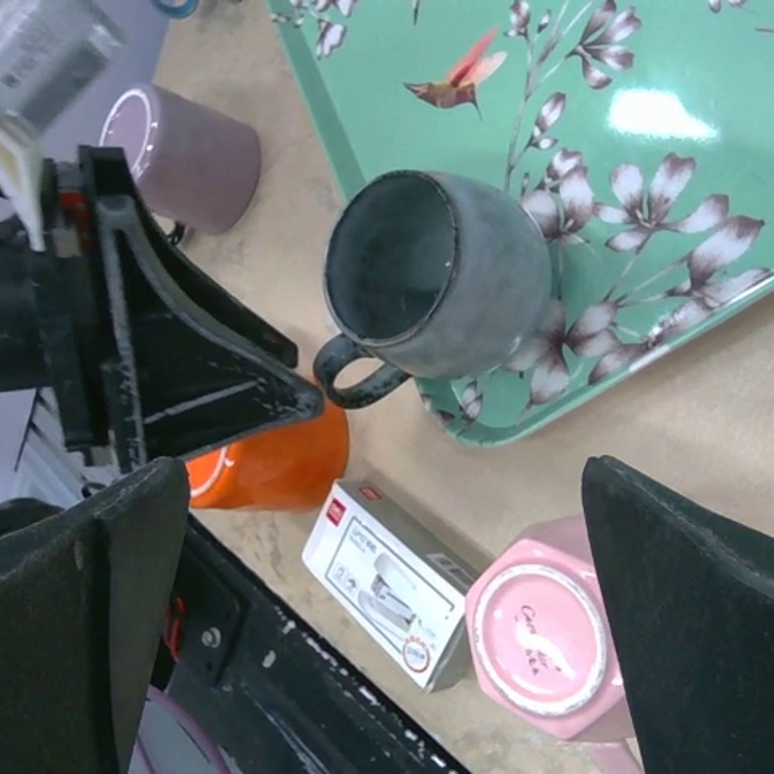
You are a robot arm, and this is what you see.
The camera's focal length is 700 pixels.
Would the tray at 708,145 sit on the right once the photo is rotated through 180 degrees?
=> no
Suppose the grey-blue mug at 415,273 and the orange mug at 271,471 swapped positions. From the camera's view, which side of the grey-blue mug at 415,273 would the orange mug at 271,471 sit on, right or left?
=> right
Suppose a hand presses on the camera-view right side of the orange mug at 271,471 and shoves it sideways; will the orange mug at 271,471 go toward the gripper or away from the gripper?
=> away from the gripper
Which direction in the picture, left or right, would the faceted pink mug at 547,668 travel if it were pushed directly away from the gripper?
=> right
In a mirror-image copy of the picture, is the faceted pink mug at 547,668 farther right than the grey-blue mug at 415,273?
=> no
